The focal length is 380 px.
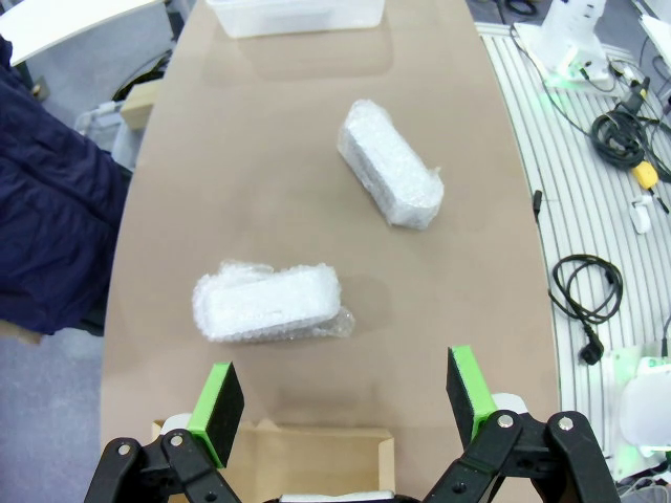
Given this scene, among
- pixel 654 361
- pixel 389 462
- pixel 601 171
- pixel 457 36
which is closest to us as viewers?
pixel 389 462

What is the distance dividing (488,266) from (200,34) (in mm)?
686

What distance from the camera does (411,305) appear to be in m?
0.452

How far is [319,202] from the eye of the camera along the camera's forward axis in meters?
0.503

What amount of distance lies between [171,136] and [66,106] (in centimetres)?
213.5

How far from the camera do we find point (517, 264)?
0.462m

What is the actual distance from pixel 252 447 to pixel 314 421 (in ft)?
0.266

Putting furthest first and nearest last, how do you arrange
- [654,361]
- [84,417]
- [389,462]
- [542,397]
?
[84,417], [654,361], [542,397], [389,462]

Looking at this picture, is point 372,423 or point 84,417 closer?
point 372,423

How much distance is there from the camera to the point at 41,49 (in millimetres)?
748

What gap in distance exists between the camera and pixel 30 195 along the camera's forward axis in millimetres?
424

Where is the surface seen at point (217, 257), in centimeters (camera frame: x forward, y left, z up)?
(48.5, 15.9, 0.0)

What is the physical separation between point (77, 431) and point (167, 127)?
152.6cm

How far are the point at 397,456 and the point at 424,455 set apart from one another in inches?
1.21

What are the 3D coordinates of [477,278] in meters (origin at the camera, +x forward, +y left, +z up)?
(0.459, -0.175, -0.026)

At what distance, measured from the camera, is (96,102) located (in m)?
1.846

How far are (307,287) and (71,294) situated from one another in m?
0.463

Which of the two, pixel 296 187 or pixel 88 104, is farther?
pixel 88 104

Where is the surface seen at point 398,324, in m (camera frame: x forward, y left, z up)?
(0.446, -0.072, -0.080)

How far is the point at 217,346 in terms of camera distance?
44.6cm

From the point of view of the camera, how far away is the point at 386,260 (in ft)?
1.551

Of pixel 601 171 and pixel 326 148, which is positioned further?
pixel 601 171

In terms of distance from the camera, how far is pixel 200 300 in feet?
1.252
